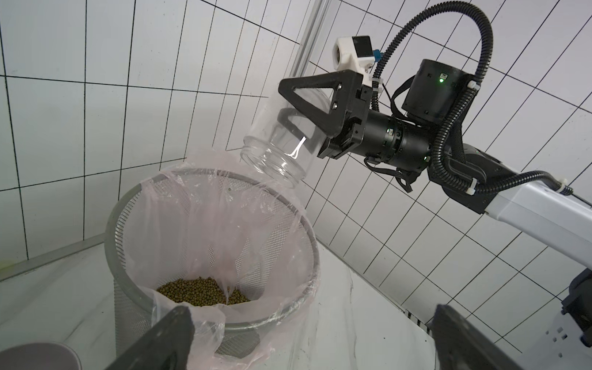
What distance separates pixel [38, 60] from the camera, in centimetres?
The camera depth at pixel [38, 60] is 33.2cm.
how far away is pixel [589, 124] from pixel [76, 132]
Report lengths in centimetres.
The estimated distance from pixel [589, 124] to pixel [76, 132] is 92.1cm.
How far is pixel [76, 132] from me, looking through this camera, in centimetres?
The camera depth at pixel [76, 132] is 41.2cm.
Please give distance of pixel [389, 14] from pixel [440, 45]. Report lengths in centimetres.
Pixel [440, 45] lies at a distance from pixel [389, 14] of about 14.7cm.
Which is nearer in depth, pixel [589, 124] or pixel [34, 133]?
Of pixel [589, 124] and pixel [34, 133], the one in front from the camera's view is pixel [34, 133].
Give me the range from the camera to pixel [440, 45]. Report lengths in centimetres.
The distance between the lens and pixel [440, 45] is 54.6cm.
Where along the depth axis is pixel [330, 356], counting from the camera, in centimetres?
The camera depth at pixel [330, 356] is 51.2cm.
